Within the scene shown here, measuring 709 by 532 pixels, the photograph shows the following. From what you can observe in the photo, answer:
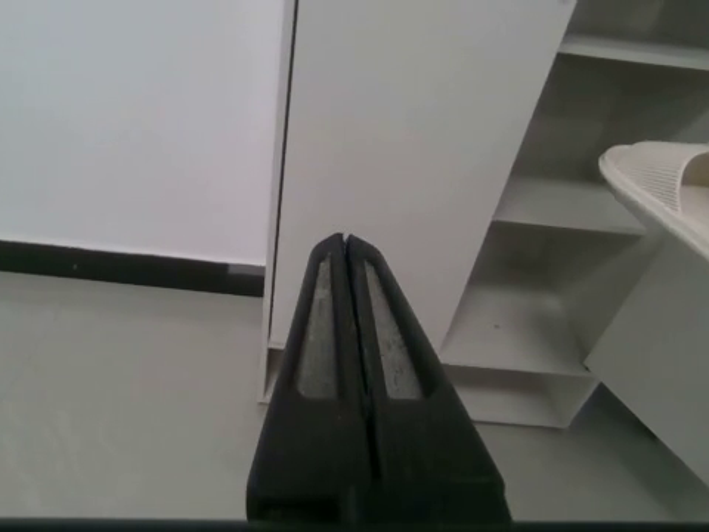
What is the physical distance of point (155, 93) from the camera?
2.469ft

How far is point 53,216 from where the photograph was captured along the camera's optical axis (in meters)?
0.850

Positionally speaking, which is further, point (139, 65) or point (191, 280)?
point (191, 280)

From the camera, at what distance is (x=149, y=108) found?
76.4 cm

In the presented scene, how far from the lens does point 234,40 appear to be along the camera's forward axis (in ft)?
2.371

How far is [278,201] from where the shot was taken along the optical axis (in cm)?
56.2

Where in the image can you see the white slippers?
[700,186]

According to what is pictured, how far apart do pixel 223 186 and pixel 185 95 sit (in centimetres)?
16.8

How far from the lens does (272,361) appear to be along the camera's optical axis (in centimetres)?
75.0

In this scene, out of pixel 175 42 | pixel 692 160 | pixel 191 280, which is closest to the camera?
pixel 692 160

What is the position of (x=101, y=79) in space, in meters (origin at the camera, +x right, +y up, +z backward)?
(-0.408, 0.301, -0.732)

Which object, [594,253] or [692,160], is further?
[594,253]

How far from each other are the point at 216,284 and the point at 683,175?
30.40 inches

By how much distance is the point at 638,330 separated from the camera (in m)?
0.714

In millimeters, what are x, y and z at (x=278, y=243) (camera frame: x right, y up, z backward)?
(-99, 29, -601)

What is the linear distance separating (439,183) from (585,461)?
23.16 inches

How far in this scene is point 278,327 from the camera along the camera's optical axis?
2.226 feet

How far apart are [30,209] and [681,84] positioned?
1.057 m
